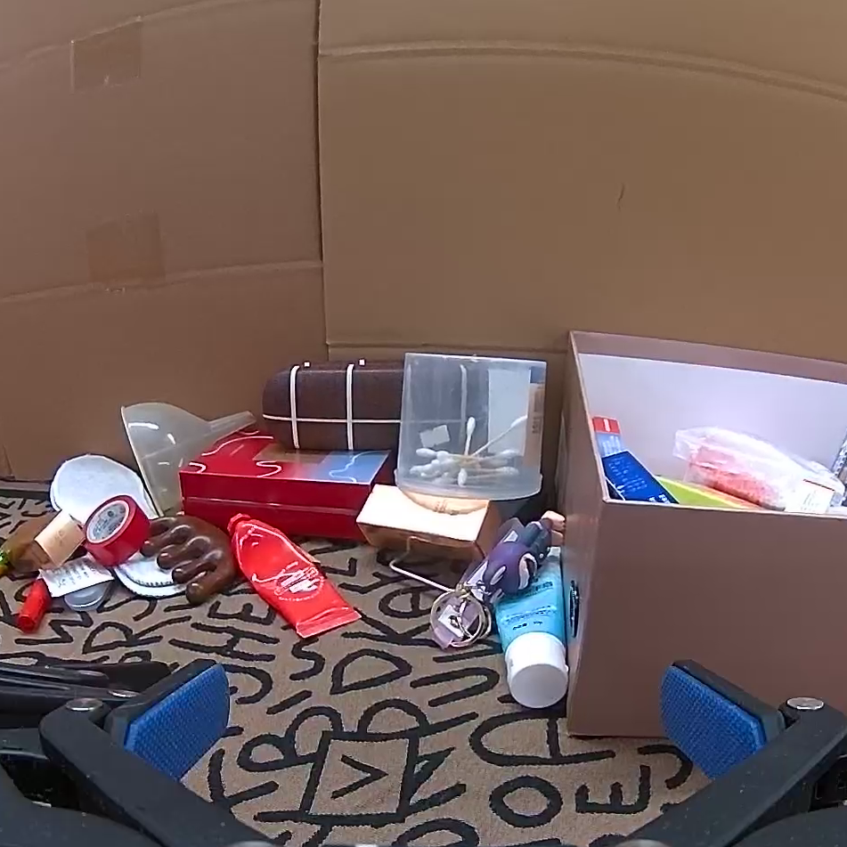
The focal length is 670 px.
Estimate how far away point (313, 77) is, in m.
0.40
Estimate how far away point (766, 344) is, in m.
0.45
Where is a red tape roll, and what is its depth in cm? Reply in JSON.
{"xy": [117, 530], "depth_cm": 39.8}
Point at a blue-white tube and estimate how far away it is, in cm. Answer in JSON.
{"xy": [531, 625], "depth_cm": 32.7}
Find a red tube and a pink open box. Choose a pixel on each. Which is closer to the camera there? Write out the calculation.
Red tube: pixel (290, 576), depth ≈ 39.3 cm
Pink open box: pixel (823, 623), depth ≈ 24.4 cm
Comparison: 24.4 < 39.3
Closer: pink open box
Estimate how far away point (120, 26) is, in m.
0.38
